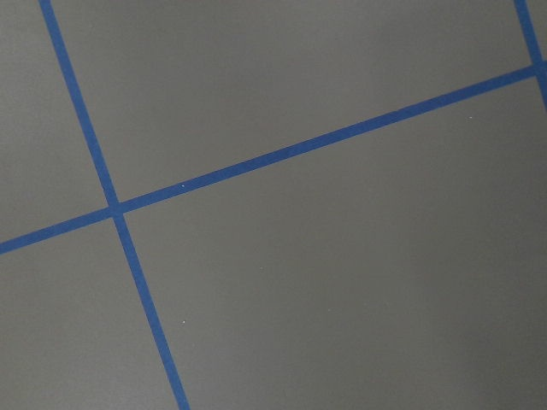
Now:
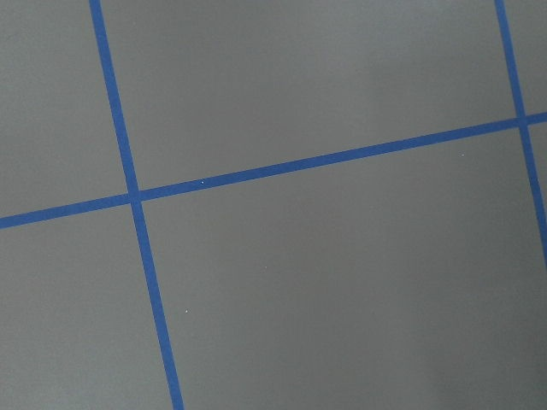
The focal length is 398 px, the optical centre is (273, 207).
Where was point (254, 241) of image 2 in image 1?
[246, 241]
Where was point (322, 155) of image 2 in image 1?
[309, 140]
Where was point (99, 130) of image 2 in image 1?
[70, 145]
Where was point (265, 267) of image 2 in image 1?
[261, 268]
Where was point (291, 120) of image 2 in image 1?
[270, 105]
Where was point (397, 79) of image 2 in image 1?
[384, 42]
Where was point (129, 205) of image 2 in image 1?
[111, 219]
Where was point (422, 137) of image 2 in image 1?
[421, 103]
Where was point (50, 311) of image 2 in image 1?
[49, 335]
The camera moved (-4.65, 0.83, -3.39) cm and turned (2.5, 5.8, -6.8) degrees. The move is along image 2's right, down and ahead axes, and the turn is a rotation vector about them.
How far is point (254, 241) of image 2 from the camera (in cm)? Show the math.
Same point in image 1: (246, 241)
Lens distortion: small
Without the rotation = (246, 241) rotated by (-2.5, -5.8, 6.8) degrees = (200, 253)
Shift in x = 200 − 254 = -54 px
Pixels from centre = 200 − 273 = -73 px
Depth = (focal length × move right − pixels from centre × move ahead) / shift = (398 × (-4.65) − (-73) × (-3.39)) / (-54) = (-1850.7 − 247.47) / (-54) = -2098.17 / (-54) = 38.9 cm
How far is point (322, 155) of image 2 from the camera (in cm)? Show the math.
Same point in image 1: (309, 140)
Lens distortion: small
Without the rotation = (309, 140) rotated by (-2.5, -5.8, 6.8) degrees = (275, 160)
Shift in x = 275 − 322 = -47 px
Pixels from centre = 275 − 273 = 2 px
Depth = (focal length × move right − pixels from centre × move ahead) / shift = (398 × (-4.65) − 2 × (-3.39)) / (-47) = (-1850.7 − (-6.78)) / (-47) = -1843.92 / (-47) = 39.2 cm
